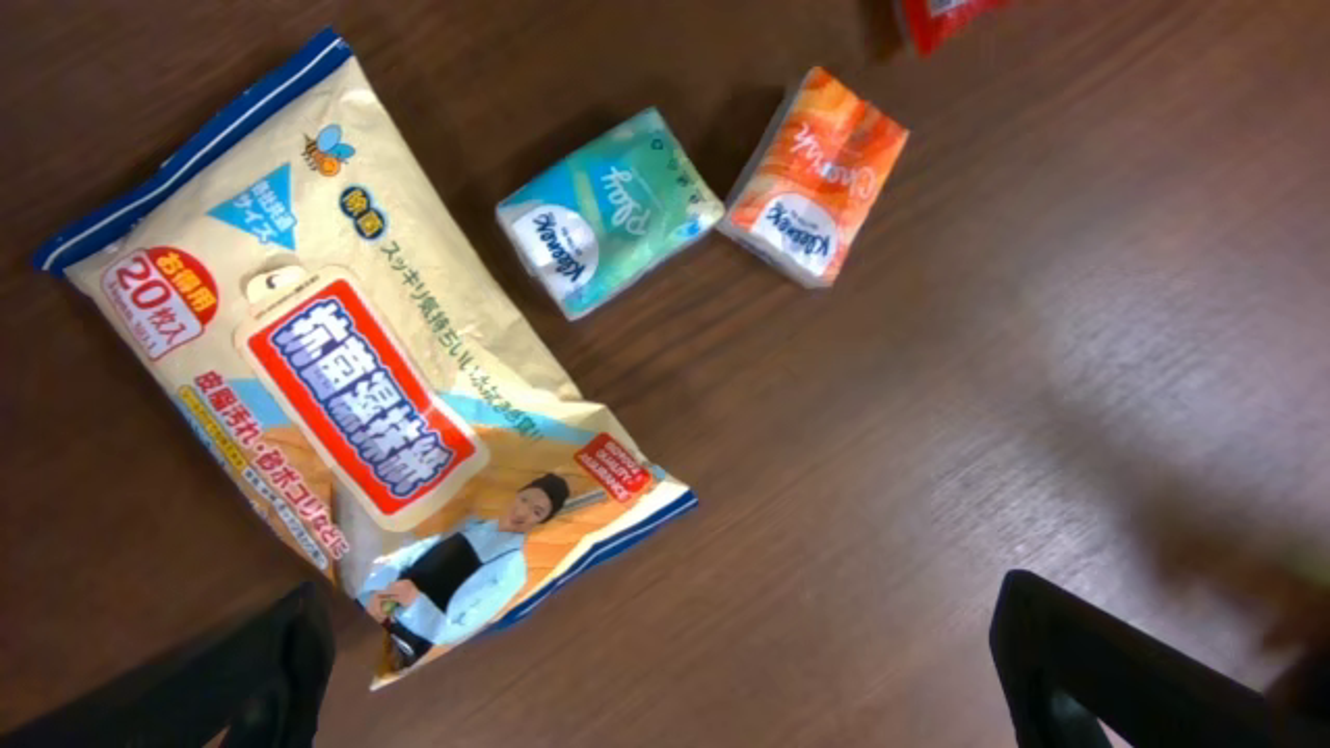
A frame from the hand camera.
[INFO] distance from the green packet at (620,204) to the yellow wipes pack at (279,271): 12.6 cm
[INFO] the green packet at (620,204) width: 5.3 cm
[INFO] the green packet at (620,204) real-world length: 7.5 cm
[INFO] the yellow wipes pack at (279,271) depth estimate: 24.1 cm
